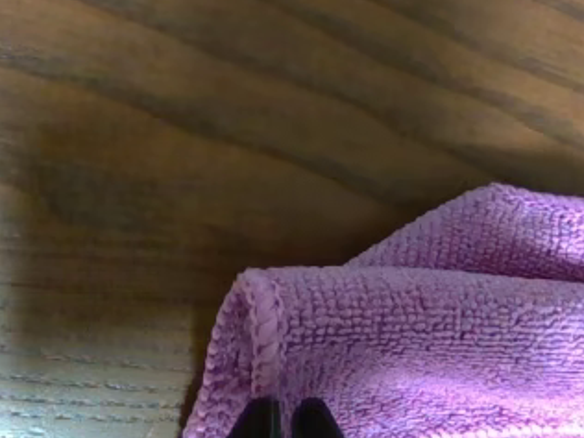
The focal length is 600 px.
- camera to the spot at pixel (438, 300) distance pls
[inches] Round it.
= 4
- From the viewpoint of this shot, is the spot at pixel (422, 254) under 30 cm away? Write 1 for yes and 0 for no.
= 1
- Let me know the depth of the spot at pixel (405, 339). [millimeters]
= 109
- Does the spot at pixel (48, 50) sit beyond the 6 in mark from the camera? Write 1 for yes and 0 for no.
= 0
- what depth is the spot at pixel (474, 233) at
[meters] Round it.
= 0.13
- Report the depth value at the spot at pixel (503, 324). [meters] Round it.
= 0.11
